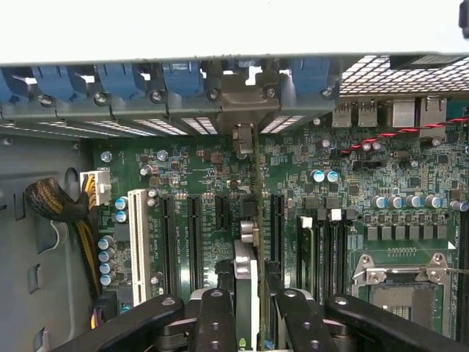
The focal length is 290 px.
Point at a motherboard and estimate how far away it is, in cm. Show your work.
Pixel: (362, 223)
Edge pixels: (98, 211), (459, 231)
Apparent size = √((459 − 98)² + (231 − 211)²) = 362 px
Real size ≈ 27.4 cm
Distance from the camera = focal length × real size ÷ apparent size = 290 × 27.4 ÷ 362 = 22.0 cm
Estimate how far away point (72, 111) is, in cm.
10.4
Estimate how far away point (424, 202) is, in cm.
21.4
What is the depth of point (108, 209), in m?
0.215
